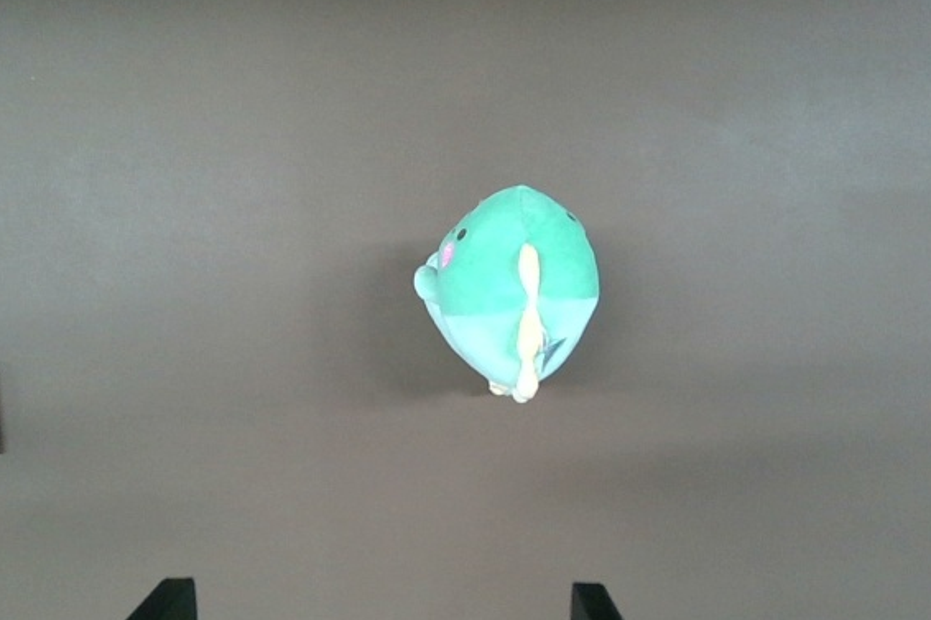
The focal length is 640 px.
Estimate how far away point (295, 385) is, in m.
0.561
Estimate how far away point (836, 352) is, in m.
0.549
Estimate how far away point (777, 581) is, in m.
0.578
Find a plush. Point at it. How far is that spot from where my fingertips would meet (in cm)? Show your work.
Where the fingertips would meet: pixel (389, 597), depth ≈ 16.4 cm
Plush: pixel (505, 288), depth ≈ 37.5 cm
Ahead = object depth − fingertip depth = 37.5 − 16.4 = 21.1 cm
Right of the fingertips ≈ 5.4 cm
Down from the fingertips ≈ -10.5 cm
Straight-line distance = √(ahead² + right² + down²) = √(21.1² + 5.4² + (-10.5)²) = 24.2 cm
